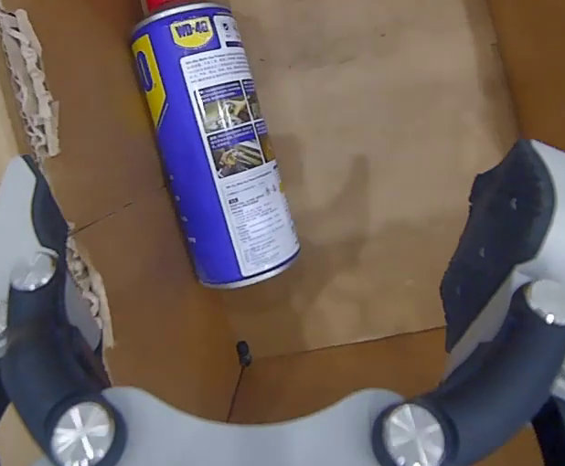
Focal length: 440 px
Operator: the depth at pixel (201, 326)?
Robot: 0.263 meters.
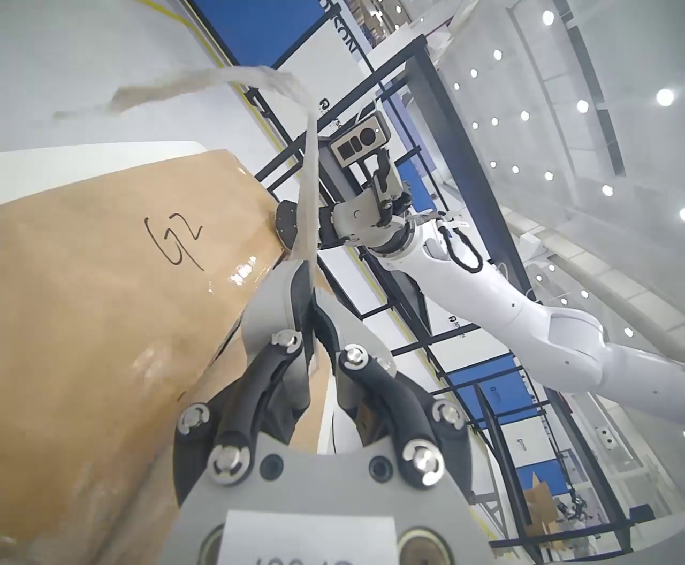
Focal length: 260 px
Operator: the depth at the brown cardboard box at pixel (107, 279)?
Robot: 0.120 meters.
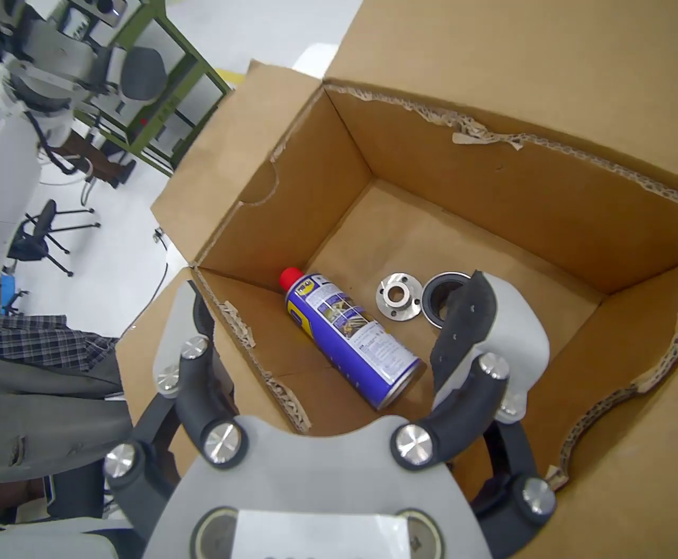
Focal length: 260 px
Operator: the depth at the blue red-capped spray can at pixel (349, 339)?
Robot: 0.250 meters.
